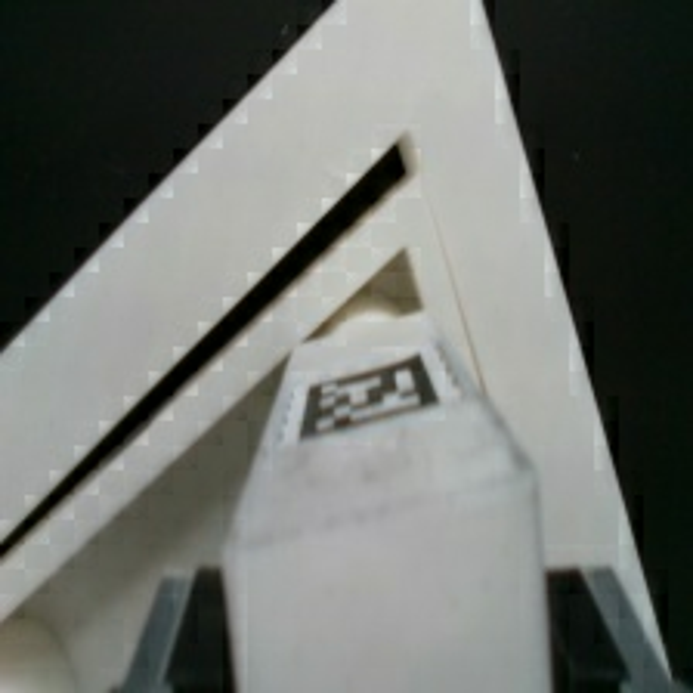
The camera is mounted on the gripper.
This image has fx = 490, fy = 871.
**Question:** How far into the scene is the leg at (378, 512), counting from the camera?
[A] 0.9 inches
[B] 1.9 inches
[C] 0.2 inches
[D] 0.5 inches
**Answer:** [B]

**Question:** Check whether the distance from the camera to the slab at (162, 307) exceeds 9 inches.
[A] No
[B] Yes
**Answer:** [A]

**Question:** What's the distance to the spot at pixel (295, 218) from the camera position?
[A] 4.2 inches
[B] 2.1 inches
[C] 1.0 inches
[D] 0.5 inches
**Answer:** [A]

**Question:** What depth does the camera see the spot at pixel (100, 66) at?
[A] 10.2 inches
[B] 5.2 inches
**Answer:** [B]

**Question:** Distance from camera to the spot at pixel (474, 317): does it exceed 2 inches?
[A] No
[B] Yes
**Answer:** [B]

